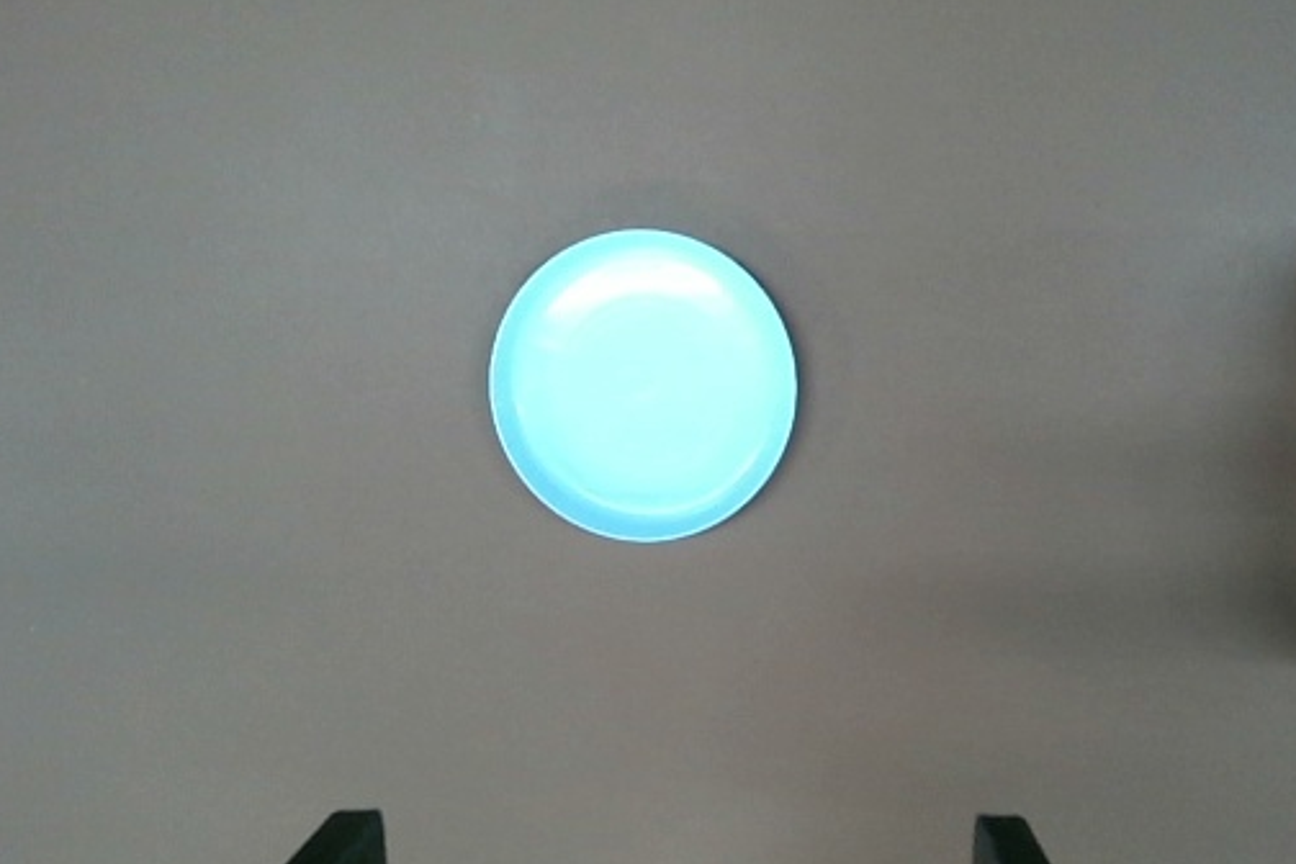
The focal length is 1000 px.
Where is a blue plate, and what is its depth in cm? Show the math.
Location: (644, 361)
Opposite edges: (533, 276), (751, 494)
Apparent size = sqrt((751 - 533)**2 + (494 - 276)**2) = 308 px
True size ~ 18.4 cm
Depth = focal length * true size / apparent size = 1000 * 18.4 / 308 = 59.7 cm
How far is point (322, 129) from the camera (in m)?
0.606
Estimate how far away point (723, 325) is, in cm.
59.7
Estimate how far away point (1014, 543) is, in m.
0.610
